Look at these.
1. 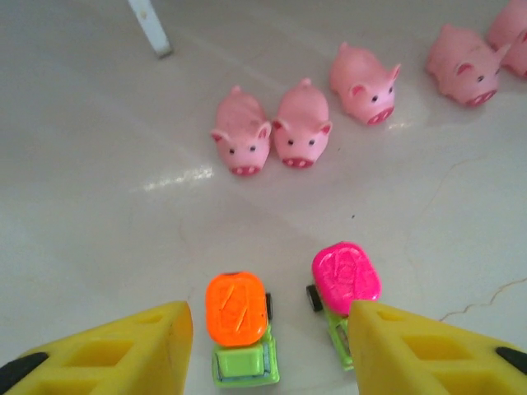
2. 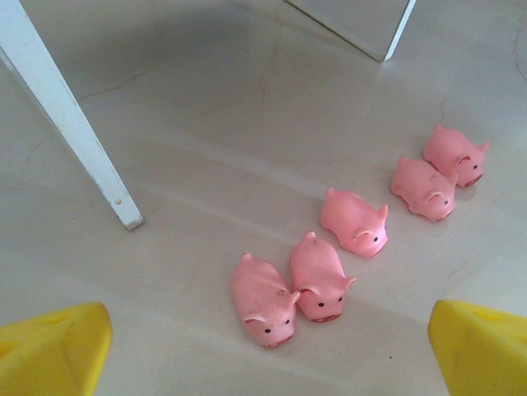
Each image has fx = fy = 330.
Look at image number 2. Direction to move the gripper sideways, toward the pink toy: right.
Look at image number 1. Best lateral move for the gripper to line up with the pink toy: right.
